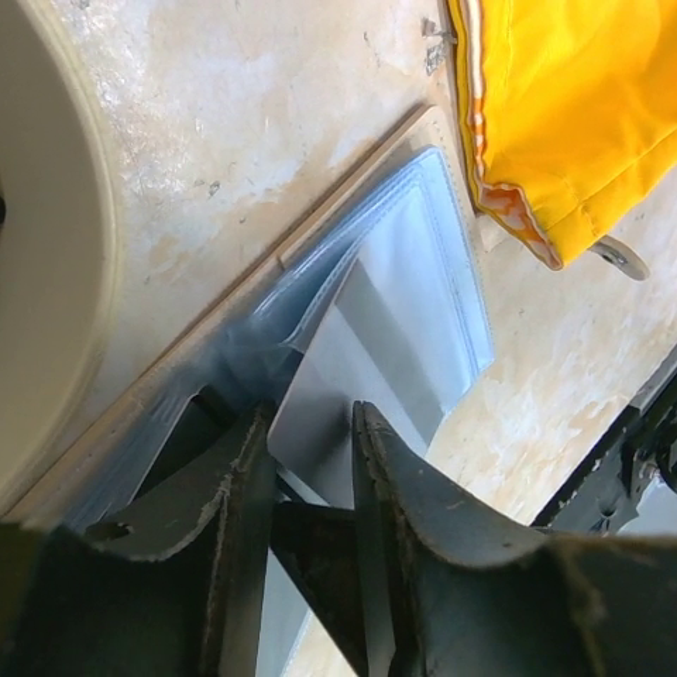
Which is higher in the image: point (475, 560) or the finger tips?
The finger tips.
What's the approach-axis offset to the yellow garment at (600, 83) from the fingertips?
About 9.5 cm.
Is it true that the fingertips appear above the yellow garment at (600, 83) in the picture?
No.
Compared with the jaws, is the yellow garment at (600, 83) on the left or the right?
Right.
